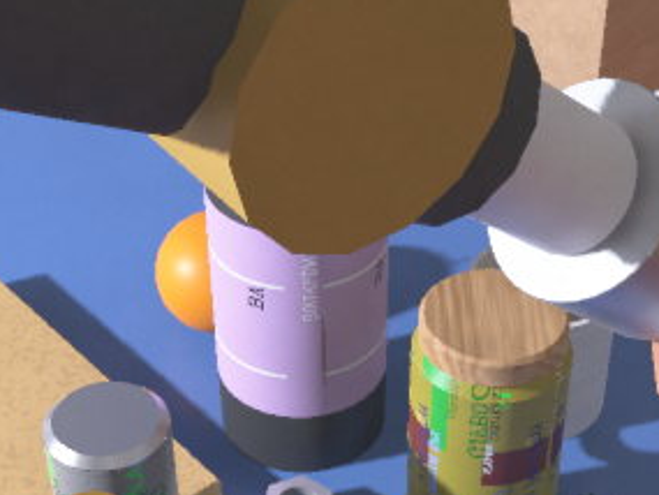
Tell me how far into the scene the jar @ (484,431) sits, measured from the camera. Answer: 0.668 meters from the camera.
From where this photo was taken, how far away is the spot at (560,119)? Answer: Maybe 0.439 meters.
How far are the spot at (223,8) and the jar @ (484,431) from each other? Answer: Best guess: 0.370 meters.
The spot at (223,8) and the spot at (440,378): how much farther off is the second one? Answer: 0.333 meters farther.
Tell me the distance from the camera to the spot at (572,449). Answer: The spot at (572,449) sits about 0.816 meters away.
